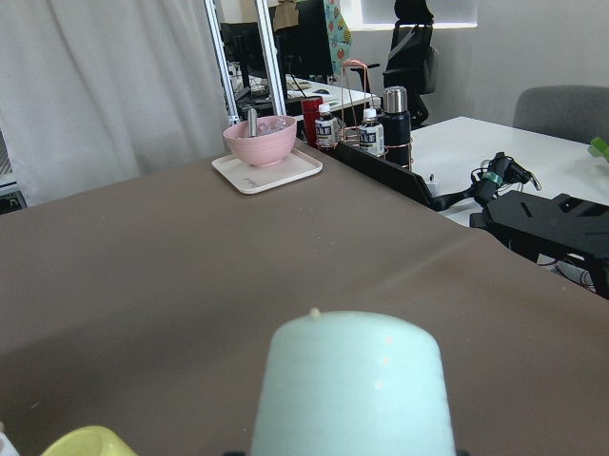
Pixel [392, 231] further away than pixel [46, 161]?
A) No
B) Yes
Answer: A) No
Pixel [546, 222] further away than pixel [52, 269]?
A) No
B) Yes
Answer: A) No
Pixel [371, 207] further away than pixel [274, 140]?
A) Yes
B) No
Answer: B) No
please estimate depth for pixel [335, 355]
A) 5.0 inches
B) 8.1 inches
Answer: A) 5.0 inches
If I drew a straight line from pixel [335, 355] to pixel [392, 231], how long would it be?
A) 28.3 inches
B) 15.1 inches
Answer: A) 28.3 inches
